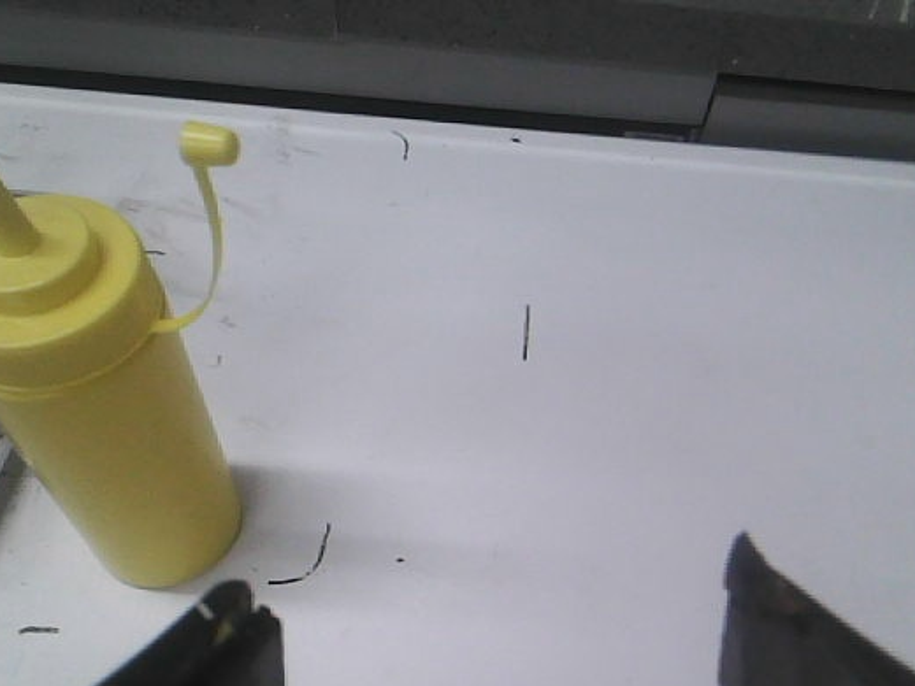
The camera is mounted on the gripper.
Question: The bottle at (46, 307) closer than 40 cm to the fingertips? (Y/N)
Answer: Y.

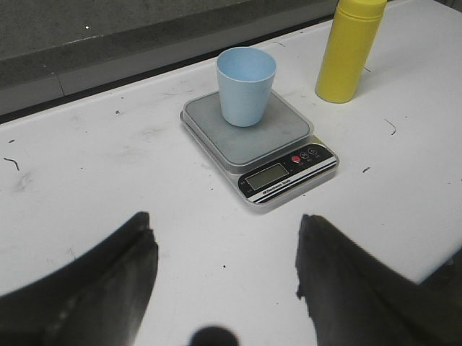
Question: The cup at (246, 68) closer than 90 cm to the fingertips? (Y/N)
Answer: Y.

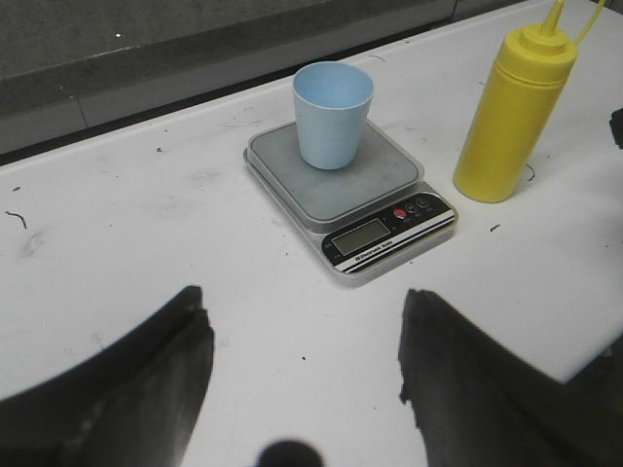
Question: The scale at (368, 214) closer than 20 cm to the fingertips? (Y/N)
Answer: N.

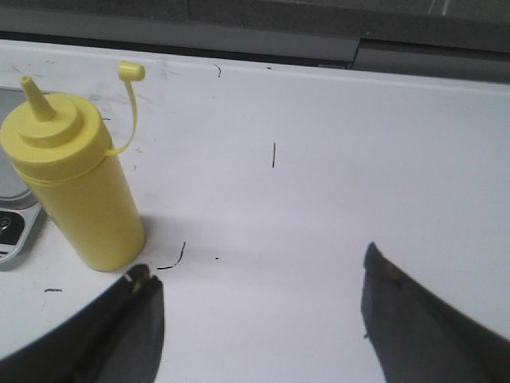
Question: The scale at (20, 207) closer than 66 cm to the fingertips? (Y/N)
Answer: Y.

